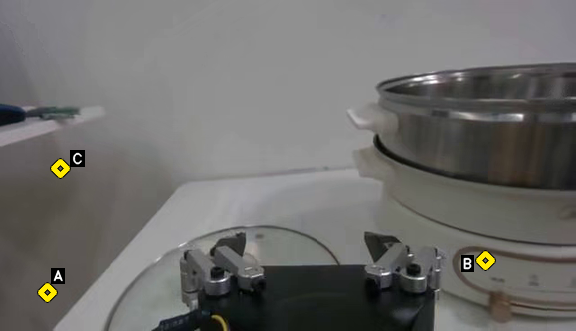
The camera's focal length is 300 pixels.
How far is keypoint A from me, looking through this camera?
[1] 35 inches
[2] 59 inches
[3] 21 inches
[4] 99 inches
[1]
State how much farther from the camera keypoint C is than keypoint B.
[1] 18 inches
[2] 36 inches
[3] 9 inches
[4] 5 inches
[1]
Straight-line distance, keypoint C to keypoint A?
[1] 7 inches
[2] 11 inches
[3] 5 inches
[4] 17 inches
[4]
